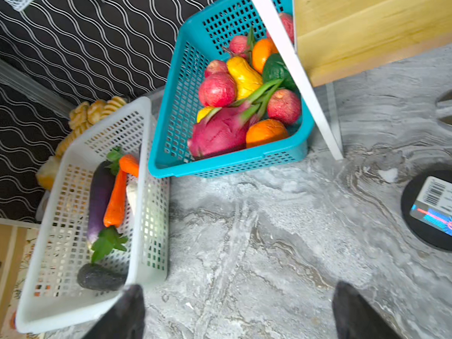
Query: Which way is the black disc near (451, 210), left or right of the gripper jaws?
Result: right
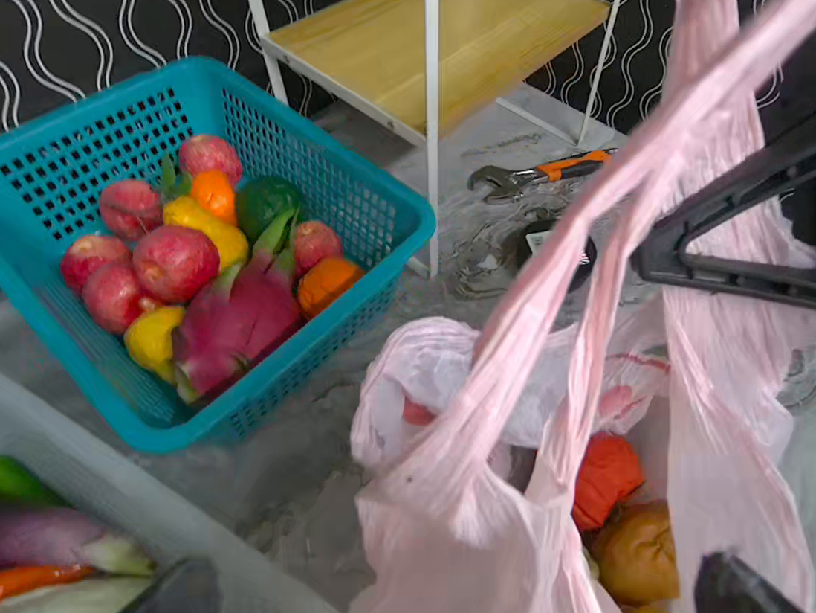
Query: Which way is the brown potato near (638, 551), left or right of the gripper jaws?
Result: right
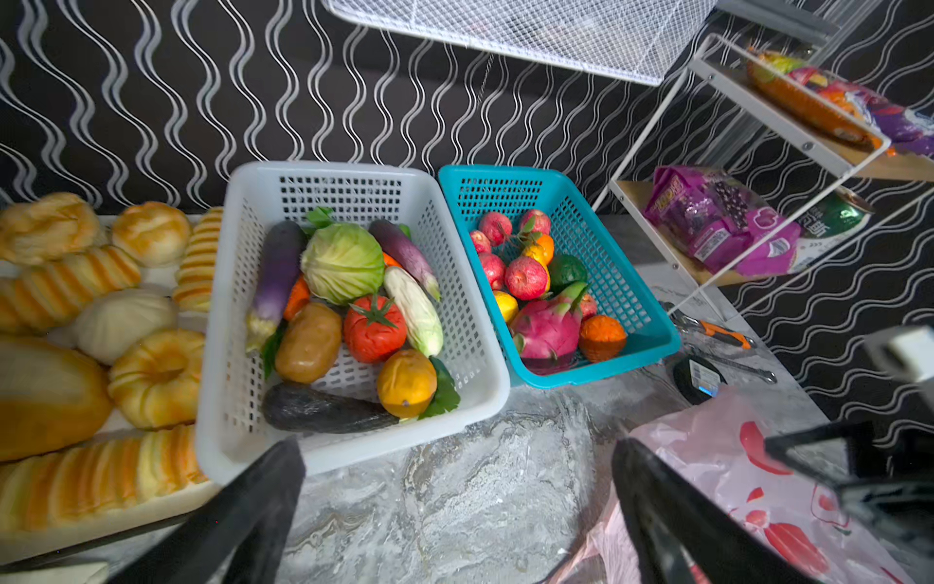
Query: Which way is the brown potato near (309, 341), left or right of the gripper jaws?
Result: left
